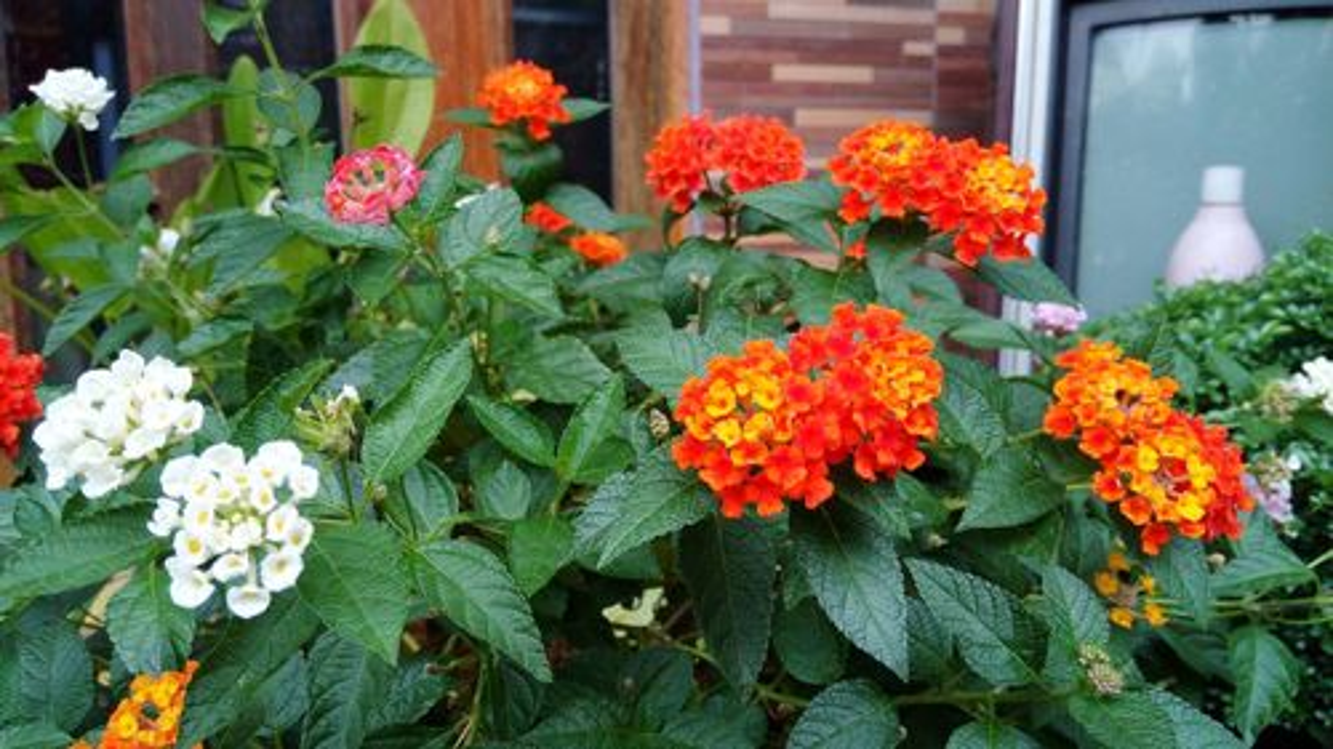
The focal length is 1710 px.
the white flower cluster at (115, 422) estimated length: 4.1 centimeters
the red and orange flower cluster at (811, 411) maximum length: 6.8 centimeters
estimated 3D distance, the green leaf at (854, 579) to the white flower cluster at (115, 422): 18.3 centimeters
